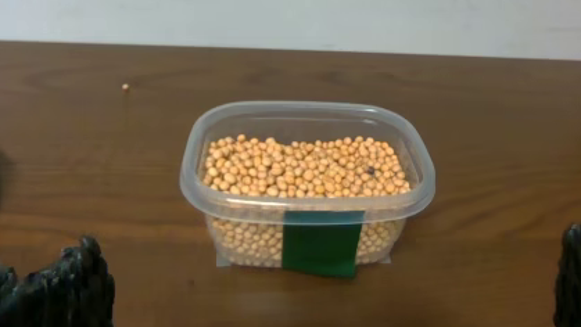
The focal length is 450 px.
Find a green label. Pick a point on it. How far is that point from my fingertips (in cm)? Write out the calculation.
Where the fingertips would meet: at (321, 287), depth ≈ 9.5 cm
Green label: at (319, 244), depth ≈ 26.9 cm
Forward = object depth - fingertip depth = 26.9 - 9.5 = 17.4 cm
Right of the fingertips ≈ -0.2 cm
Down from the fingertips ≈ 3.8 cm
Straight-line distance = sqrt(forward^2 + right^2 + down^2) = sqrt(17.4^2 + (-0.2)^2 + 3.8^2) = 17.8 cm
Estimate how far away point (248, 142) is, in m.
0.33
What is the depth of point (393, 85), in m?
0.55
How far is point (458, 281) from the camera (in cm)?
29.8
